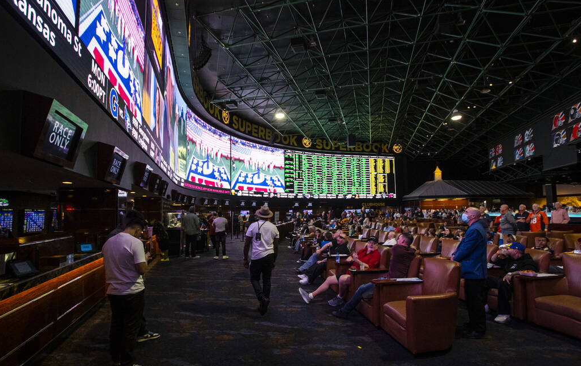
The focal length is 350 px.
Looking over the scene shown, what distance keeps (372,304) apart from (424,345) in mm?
1024

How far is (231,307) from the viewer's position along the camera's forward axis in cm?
503

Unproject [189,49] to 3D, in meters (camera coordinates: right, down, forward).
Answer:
(-3.21, -4.26, 11.02)

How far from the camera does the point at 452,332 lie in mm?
3375

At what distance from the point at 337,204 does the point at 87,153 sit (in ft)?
76.5

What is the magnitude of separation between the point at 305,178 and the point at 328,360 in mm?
22305

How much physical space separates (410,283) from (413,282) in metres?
0.04

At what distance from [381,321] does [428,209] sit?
25361 mm

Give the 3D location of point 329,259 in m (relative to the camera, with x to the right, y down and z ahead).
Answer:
(0.74, 1.44, 6.62)

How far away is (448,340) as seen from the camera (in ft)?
11.0

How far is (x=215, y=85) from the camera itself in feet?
53.9

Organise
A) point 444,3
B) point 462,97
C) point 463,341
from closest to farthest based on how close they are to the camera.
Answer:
point 463,341
point 444,3
point 462,97

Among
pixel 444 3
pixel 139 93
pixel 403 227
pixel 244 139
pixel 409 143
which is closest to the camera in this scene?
pixel 139 93

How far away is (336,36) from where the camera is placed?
12440 mm

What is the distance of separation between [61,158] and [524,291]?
17.3 feet

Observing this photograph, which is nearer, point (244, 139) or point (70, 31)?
point (70, 31)

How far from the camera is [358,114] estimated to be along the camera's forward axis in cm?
2067

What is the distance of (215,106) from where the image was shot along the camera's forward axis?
1740 cm

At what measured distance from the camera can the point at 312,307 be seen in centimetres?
509

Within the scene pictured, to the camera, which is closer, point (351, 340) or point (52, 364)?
point (52, 364)

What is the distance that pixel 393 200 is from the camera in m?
28.8

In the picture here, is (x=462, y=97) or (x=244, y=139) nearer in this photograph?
(x=462, y=97)

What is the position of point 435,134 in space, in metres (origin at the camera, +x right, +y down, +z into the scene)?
(9.81, -3.30, 23.27)
